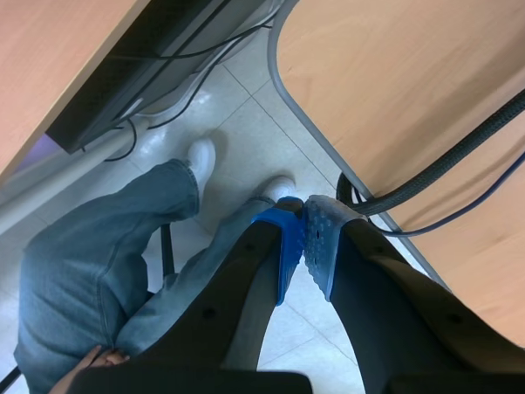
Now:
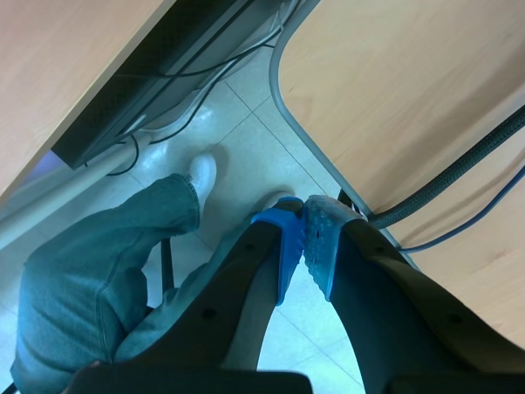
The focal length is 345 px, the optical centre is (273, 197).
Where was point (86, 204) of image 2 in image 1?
[85, 190]
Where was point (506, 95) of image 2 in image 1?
[512, 74]
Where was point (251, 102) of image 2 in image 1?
[250, 86]
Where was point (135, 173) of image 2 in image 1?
[134, 158]
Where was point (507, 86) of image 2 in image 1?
[514, 64]
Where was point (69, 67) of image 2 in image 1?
[61, 47]
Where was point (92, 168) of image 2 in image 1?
[89, 153]
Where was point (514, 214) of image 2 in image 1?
[516, 196]
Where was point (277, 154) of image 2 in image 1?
[277, 138]
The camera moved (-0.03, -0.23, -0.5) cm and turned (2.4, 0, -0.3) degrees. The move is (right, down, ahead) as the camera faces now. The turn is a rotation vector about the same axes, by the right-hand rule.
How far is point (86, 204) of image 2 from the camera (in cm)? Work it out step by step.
In image 1: (85, 190)
Lens distortion: small
With the camera's turn undone = (85, 190) rotated by (-2.4, 0, 0.3) degrees = (85, 203)
Shift in x = 85 - 86 = -1 px, too small to triangulate
Depth by eye ≈ 113.0 cm
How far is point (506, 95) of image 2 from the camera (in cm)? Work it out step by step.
In image 1: (512, 74)
Lens distortion: small
With the camera's turn undone = (512, 74) rotated by (-2.4, 0, 0.3) degrees = (509, 91)
Shift in y = 91 - 95 = -4 px, too small to triangulate
Depth by eye ≈ 28.0 cm
